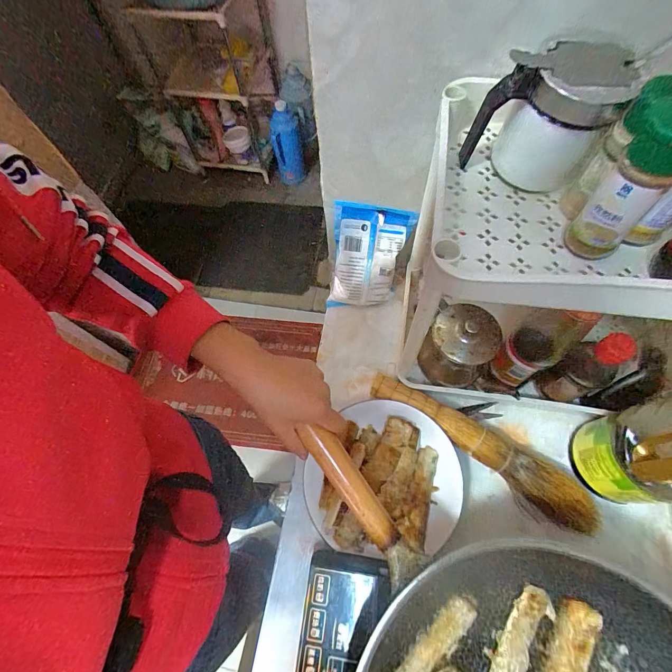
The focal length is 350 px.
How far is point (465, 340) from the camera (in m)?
0.422
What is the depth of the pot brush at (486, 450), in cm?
46.2
